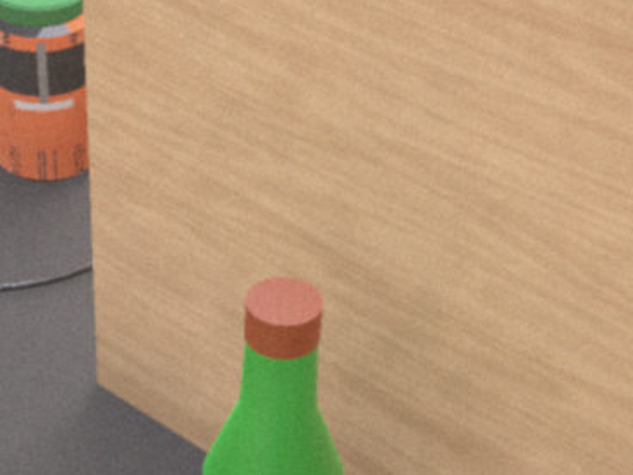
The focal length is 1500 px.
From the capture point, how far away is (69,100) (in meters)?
1.00

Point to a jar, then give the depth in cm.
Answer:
(38, 71), 97.9 cm

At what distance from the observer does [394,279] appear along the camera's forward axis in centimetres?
67.6

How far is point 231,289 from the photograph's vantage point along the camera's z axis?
755 millimetres

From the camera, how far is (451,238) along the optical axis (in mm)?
642

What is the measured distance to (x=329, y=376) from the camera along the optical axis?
73.6 centimetres
